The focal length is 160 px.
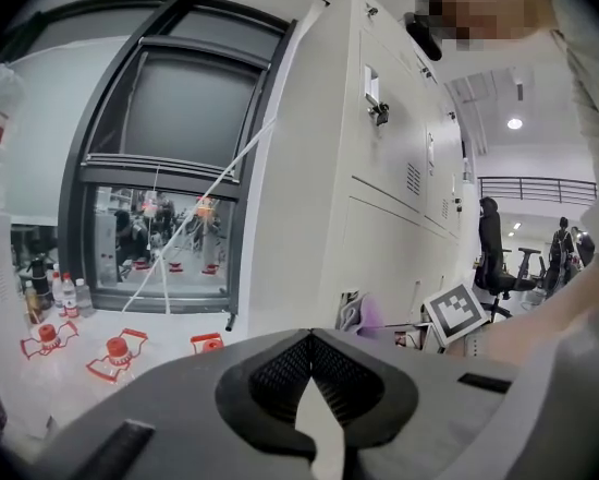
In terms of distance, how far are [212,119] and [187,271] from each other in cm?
86.2

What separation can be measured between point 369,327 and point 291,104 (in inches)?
24.48

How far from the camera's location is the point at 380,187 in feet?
0.880

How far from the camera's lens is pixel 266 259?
44.8 centimetres

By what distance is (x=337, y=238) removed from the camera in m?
0.232

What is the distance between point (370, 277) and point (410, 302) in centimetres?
23.8

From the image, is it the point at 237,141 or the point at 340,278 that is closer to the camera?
the point at 340,278

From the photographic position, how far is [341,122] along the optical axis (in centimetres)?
21.6

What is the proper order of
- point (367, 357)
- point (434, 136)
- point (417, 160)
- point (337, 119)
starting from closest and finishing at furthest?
point (367, 357), point (337, 119), point (417, 160), point (434, 136)

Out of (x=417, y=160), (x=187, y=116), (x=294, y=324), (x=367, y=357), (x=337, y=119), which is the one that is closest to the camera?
(x=367, y=357)

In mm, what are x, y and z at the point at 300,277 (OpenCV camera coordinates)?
(1, 65, 278)

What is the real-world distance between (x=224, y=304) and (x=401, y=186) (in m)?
0.971

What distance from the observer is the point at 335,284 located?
9.45 inches

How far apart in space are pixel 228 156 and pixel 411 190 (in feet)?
2.880

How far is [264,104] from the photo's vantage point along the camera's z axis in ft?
2.579

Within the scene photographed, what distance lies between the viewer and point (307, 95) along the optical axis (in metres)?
0.338

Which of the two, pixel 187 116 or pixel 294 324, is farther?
pixel 187 116

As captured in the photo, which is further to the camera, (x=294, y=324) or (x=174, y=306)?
(x=174, y=306)

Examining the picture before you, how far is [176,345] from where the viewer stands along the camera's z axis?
1.693 feet

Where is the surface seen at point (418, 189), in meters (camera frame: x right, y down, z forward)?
(0.297, -0.130, 0.346)

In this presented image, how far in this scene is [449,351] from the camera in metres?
0.136

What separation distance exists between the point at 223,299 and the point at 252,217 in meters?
0.514

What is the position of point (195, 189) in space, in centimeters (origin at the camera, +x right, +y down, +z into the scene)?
(-50.7, -24.7, 71.9)
